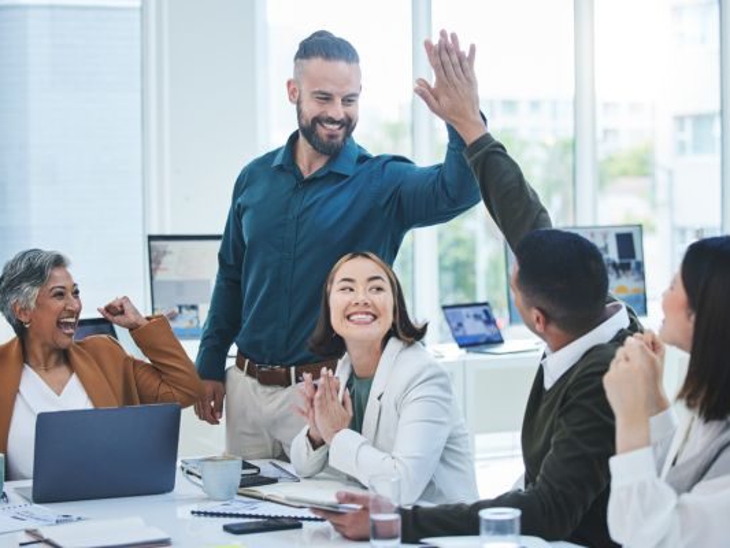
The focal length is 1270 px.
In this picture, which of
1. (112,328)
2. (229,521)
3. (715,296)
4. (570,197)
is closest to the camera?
(715,296)

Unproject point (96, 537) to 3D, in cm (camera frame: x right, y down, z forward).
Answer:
(-51, 50, 242)

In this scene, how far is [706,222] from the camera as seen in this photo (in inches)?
302

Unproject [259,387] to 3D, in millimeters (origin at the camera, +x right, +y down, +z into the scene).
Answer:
(-303, 325, 3642)

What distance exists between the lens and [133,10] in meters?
6.33

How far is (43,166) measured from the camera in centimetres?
630

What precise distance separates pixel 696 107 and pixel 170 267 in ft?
11.7

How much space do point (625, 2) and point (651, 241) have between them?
56.0 inches

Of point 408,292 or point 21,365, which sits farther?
point 408,292

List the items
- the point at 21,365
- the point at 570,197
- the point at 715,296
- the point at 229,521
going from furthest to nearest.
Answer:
1. the point at 570,197
2. the point at 21,365
3. the point at 229,521
4. the point at 715,296

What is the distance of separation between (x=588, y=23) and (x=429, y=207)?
404 cm

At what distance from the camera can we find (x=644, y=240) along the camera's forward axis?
7.53 metres

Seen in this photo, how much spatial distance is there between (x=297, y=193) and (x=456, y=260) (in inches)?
138

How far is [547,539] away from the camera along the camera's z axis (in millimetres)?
2401

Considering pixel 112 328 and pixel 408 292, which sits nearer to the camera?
pixel 112 328

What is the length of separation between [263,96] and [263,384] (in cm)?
324

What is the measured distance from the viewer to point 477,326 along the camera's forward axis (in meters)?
6.28

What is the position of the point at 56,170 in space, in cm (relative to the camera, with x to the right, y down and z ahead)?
(-154, -52, 632)

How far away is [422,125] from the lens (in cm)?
696

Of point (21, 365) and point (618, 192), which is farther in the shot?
point (618, 192)

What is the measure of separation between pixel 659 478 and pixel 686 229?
5.70m

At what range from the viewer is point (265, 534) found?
8.14 ft

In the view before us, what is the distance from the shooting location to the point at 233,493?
9.30 ft
